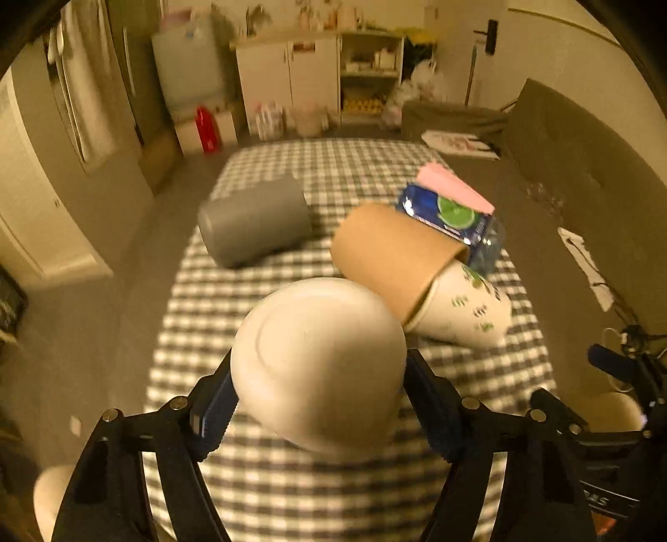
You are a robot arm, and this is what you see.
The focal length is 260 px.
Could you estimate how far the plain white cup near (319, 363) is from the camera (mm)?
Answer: 83
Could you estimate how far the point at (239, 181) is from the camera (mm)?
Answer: 360
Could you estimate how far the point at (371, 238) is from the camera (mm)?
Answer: 182
